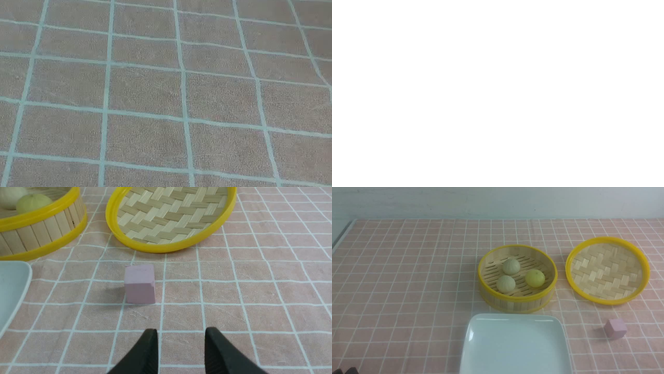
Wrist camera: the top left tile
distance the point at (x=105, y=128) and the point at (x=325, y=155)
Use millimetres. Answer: 130
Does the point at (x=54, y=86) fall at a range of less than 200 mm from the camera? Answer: nope
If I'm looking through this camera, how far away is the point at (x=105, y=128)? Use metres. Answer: 0.304
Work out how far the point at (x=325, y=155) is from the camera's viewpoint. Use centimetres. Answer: 32.3
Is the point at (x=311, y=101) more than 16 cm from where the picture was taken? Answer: yep
